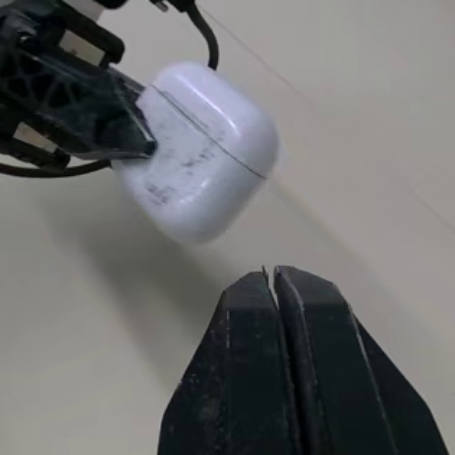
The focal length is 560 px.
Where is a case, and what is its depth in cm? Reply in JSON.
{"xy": [204, 165], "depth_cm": 15.0}
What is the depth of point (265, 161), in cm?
14.8
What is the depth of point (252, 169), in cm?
14.6
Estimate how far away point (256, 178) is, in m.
0.148
